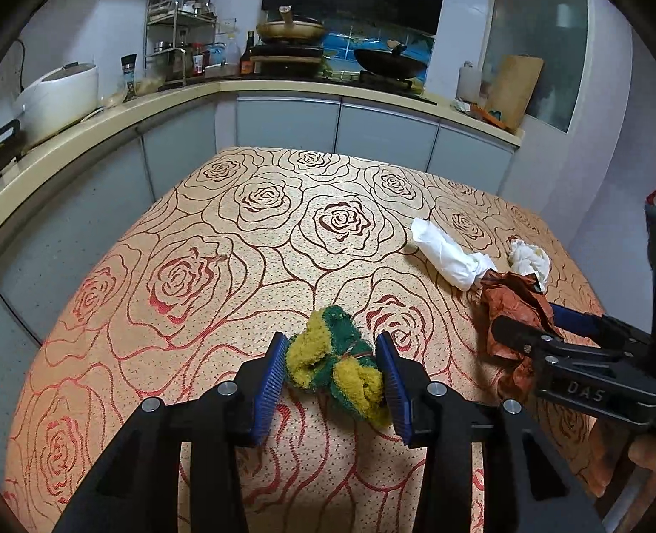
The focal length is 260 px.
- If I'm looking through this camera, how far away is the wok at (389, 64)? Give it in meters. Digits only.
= 0.771
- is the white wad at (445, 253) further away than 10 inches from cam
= No
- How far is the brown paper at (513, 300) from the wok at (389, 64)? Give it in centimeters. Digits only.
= 102.0
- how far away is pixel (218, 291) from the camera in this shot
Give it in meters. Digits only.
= 0.189
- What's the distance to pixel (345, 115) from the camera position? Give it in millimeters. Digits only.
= 795
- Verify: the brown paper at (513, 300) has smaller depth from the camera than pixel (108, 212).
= Yes
